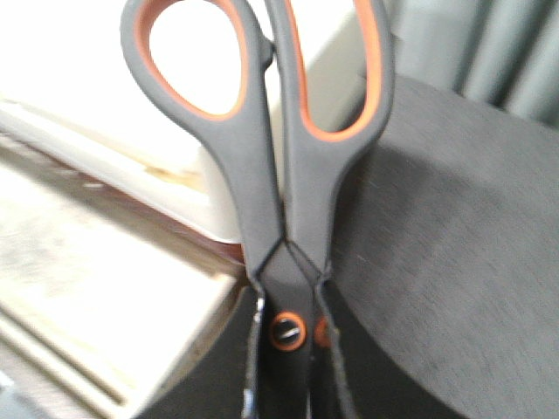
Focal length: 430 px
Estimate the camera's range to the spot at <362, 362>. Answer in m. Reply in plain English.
The depth of the spot at <362, 362> is 0.076 meters.
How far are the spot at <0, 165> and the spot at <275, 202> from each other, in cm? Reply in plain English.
Taking depth into account, the spot at <0, 165> and the spot at <275, 202> are 32.6 centimeters apart.
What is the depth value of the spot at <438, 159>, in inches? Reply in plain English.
Seen from the camera, the spot at <438, 159> lies at a depth of 22.6 inches.
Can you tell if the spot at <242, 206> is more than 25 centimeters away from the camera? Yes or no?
no
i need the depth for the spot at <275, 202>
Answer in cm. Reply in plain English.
The spot at <275, 202> sits 11.4 centimeters from the camera.
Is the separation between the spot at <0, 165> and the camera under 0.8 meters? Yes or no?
yes
